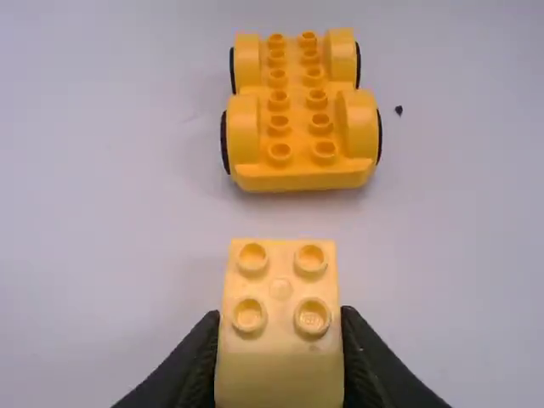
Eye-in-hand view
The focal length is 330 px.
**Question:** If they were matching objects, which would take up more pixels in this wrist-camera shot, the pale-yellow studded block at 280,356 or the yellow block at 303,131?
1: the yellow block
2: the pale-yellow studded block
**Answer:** 2

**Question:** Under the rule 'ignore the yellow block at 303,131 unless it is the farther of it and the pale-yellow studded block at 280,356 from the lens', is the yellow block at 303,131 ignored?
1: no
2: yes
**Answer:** 1

